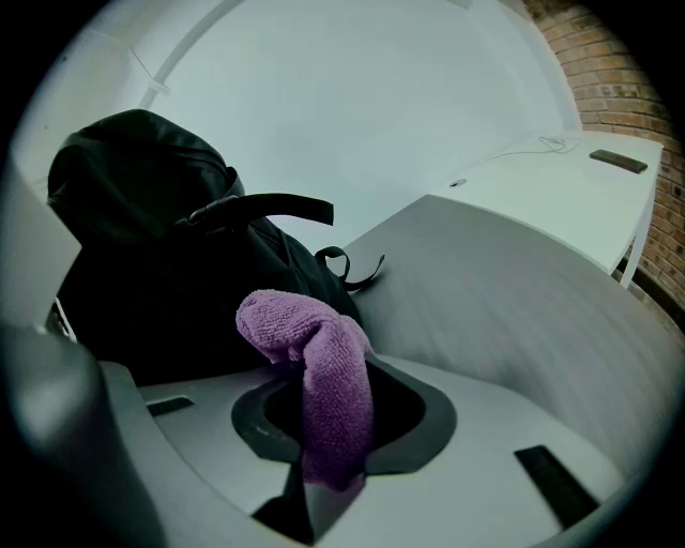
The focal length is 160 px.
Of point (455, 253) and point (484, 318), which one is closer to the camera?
point (484, 318)

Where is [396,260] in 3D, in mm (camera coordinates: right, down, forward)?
(112, -33, 354)

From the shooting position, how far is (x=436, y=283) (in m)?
0.239

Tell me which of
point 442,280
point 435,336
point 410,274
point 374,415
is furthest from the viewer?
point 410,274

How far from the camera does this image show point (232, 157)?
475 millimetres

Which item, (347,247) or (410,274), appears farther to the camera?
(347,247)

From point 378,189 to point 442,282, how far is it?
0.450 m

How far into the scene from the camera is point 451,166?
466 mm

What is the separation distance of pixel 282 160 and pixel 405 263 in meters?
0.565

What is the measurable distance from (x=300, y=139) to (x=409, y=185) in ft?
1.399

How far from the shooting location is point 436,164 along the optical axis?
47.2 cm

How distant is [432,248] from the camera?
0.301 meters

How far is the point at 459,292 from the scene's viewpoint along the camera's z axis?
198mm

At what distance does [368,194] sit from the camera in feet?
1.814

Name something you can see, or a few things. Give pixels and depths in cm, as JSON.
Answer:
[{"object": "purple terry cloth", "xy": [316, 364], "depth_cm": 6.7}]

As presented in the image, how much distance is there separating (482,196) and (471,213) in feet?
0.268

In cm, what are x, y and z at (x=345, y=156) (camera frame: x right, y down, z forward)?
(-0.6, -41.4, 49.0)

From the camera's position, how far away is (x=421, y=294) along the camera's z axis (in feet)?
0.797
